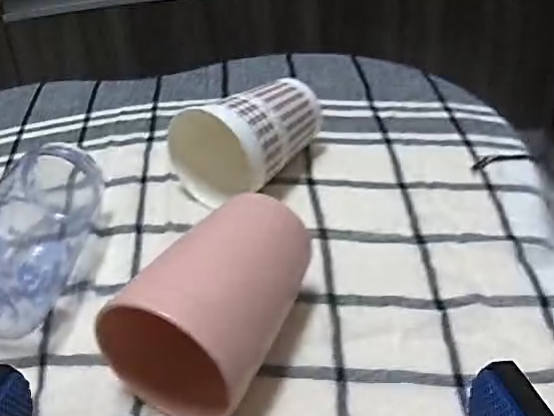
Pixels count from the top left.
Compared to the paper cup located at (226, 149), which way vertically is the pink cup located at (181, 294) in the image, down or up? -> down
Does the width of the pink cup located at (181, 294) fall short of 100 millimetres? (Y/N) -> Y
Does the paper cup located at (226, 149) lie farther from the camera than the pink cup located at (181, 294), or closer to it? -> farther
